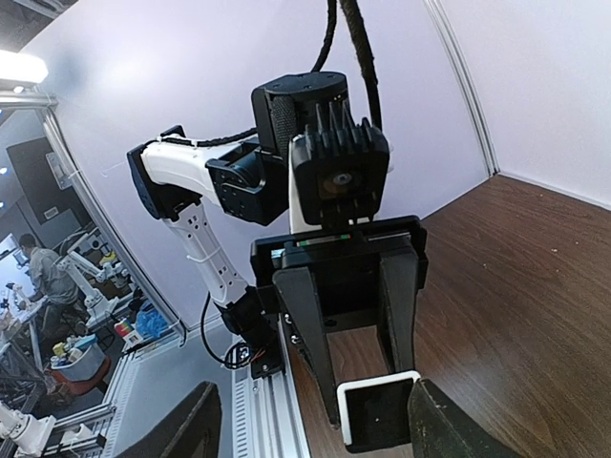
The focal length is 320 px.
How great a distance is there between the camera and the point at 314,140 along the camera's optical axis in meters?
0.109

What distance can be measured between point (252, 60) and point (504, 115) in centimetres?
65.6

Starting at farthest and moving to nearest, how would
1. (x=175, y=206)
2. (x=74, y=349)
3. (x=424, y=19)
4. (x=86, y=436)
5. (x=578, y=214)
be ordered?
(x=74, y=349) → (x=424, y=19) → (x=86, y=436) → (x=578, y=214) → (x=175, y=206)

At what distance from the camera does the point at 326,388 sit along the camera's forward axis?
12.8 centimetres

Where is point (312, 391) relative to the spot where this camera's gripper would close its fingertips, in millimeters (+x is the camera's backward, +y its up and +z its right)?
(-399, -219, 3)

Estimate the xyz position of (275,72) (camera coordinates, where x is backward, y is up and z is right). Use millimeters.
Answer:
(-694, 358, -81)

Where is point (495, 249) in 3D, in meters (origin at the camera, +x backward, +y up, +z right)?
(-0.571, -0.045, 0.367)

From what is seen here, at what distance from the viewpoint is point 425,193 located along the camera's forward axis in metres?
0.864

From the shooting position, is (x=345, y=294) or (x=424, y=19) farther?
(x=424, y=19)

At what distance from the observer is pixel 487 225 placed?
650 mm

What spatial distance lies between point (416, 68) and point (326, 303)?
782 mm

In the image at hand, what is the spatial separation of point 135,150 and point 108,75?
1.280ft

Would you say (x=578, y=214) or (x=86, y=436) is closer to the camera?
(x=578, y=214)

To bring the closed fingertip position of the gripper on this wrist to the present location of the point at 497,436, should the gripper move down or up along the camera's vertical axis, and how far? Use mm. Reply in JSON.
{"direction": "down", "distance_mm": 193}

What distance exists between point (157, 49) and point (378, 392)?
783mm

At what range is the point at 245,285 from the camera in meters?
0.588

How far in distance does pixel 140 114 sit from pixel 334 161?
0.710m

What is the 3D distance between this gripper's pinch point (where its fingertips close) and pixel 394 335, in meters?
0.059

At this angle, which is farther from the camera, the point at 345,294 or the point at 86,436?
the point at 86,436

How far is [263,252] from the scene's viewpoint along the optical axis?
0.592 feet

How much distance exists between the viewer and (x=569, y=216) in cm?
52.0

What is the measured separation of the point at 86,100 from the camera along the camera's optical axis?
0.599 meters

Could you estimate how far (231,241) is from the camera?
0.798 metres

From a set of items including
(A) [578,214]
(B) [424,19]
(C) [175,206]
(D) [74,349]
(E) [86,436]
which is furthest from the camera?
(D) [74,349]

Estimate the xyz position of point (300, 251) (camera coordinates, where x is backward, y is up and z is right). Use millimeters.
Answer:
(-172, -13, -5)

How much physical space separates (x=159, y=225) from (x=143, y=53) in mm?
418

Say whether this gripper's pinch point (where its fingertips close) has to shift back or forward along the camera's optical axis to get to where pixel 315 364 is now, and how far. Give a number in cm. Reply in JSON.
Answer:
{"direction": "forward", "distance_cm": 4.5}
